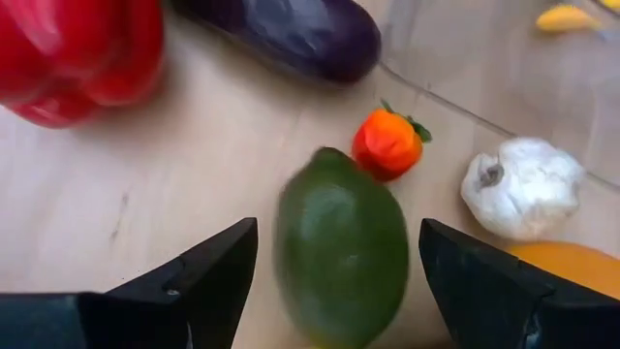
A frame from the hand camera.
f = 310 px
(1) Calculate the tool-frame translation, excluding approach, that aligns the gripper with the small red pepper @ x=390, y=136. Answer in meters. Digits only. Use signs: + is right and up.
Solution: (0.023, 0.027)
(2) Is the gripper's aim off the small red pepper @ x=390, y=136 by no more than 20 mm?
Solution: No
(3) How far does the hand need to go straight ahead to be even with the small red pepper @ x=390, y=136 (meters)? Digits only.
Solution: 0.034
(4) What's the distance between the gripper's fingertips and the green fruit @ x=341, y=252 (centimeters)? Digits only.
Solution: 0.9
